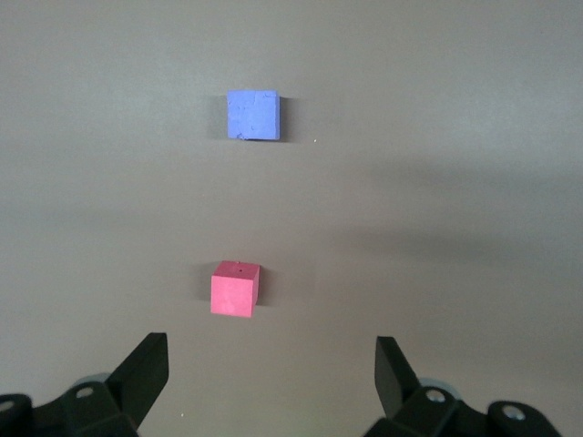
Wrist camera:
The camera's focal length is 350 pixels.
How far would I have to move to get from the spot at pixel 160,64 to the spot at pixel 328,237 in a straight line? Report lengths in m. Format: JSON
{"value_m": 0.342}

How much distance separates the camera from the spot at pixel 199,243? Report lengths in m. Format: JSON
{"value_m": 0.549}

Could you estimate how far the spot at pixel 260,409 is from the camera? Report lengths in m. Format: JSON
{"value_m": 0.619}

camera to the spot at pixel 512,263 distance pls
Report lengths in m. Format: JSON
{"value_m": 0.530}

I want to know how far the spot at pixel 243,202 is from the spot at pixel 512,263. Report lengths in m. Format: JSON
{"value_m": 0.416}

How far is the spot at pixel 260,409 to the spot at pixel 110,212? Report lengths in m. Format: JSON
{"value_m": 0.419}

